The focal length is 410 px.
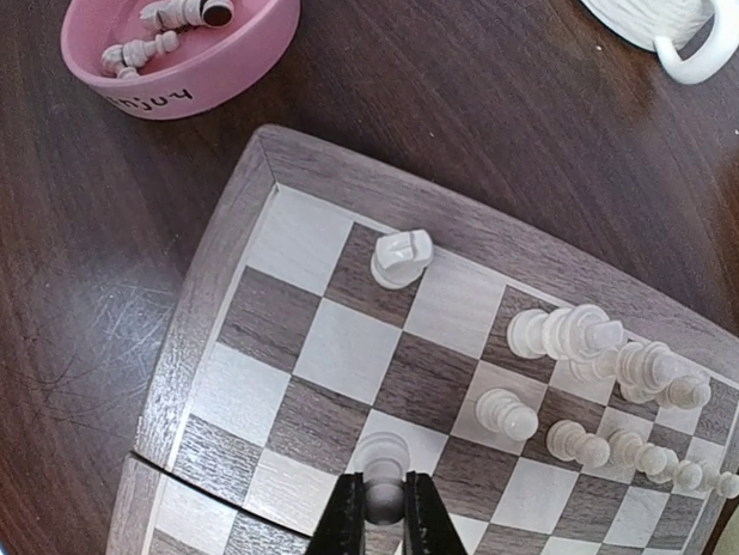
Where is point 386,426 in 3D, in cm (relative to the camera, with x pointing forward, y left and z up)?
(13.9, -0.6, -5.3)

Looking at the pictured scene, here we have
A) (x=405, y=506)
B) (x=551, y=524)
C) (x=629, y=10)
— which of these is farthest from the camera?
(x=629, y=10)

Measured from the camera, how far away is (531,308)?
0.145m

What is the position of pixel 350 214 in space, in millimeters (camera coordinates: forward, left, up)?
(147, 7, 23)

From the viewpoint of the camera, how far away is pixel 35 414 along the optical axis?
15.7cm

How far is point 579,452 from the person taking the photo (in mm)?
119

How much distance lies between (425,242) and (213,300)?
8.1 cm

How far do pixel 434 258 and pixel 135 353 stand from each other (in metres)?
0.138

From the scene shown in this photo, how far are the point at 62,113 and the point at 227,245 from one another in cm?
15.4

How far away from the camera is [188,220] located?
170 millimetres

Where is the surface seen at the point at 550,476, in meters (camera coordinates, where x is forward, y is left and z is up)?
(0.138, -0.072, -0.080)

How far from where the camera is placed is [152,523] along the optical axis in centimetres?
13.0

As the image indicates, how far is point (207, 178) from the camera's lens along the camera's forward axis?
173mm

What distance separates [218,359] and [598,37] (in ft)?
0.873

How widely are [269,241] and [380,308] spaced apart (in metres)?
0.047

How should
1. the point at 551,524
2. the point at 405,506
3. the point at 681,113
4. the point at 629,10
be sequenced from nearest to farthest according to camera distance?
1. the point at 405,506
2. the point at 551,524
3. the point at 629,10
4. the point at 681,113

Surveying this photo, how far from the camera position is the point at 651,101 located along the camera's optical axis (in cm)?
18.6

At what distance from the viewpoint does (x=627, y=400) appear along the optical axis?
14.2cm

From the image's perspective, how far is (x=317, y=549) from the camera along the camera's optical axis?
6.2 centimetres

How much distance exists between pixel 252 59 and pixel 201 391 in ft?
0.466

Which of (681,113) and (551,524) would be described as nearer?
(551,524)

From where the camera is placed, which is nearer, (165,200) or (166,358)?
(166,358)

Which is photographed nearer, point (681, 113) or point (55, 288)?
point (55, 288)
